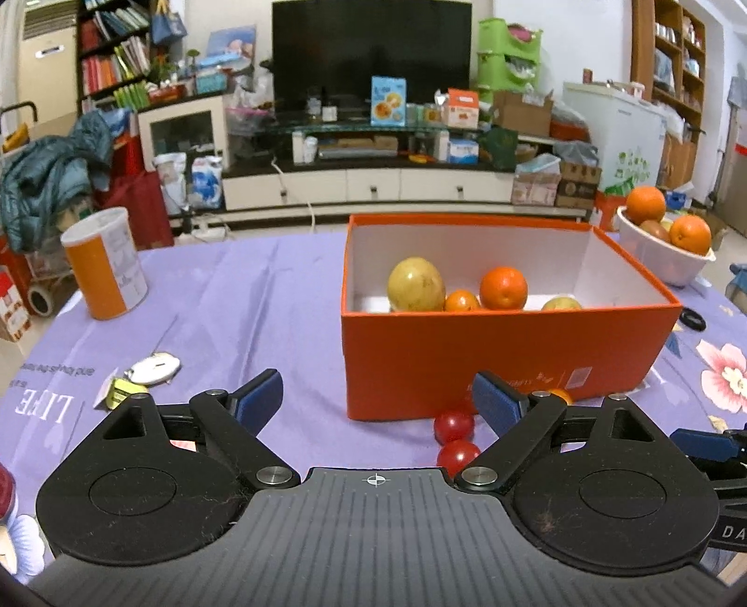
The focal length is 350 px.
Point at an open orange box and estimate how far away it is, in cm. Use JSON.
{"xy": [490, 355], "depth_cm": 22.3}
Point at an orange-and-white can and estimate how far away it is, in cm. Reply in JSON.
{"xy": [104, 263], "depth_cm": 32.3}
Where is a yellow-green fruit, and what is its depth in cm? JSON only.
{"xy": [415, 284], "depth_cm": 33.2}
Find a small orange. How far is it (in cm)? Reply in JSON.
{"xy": [461, 301], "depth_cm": 34.0}
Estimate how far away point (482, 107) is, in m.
1.665
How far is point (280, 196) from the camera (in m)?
1.483
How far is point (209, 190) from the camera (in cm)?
144.3
